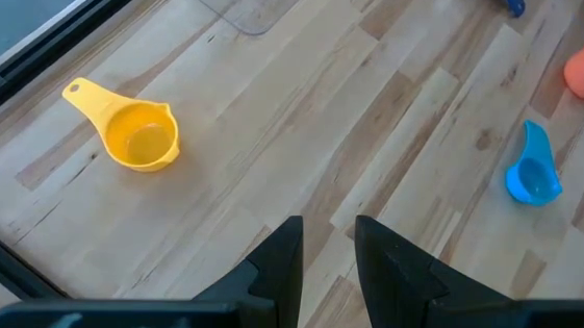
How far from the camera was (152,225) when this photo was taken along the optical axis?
1.185 feet

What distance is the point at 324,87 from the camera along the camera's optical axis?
1.441 feet

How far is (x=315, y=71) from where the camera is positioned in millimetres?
444

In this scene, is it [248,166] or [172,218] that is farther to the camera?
[248,166]

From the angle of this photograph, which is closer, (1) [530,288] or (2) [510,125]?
(1) [530,288]

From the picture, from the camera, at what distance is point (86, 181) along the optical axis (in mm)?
364

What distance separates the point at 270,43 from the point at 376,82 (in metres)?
0.150

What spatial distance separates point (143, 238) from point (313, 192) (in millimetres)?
193

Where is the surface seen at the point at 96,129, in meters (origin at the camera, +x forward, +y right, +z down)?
(0.381, -0.218, -0.038)

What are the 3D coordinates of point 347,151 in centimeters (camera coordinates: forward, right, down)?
(41.8, 6.9, -1.5)

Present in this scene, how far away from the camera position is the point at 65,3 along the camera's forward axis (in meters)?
0.421

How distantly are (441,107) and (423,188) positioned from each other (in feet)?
0.400

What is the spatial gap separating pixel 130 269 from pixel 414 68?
1.420 ft

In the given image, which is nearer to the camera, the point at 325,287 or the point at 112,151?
the point at 112,151

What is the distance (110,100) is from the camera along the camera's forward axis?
35.1 cm

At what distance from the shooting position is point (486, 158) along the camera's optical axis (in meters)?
0.444

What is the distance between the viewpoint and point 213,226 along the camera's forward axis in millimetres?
370
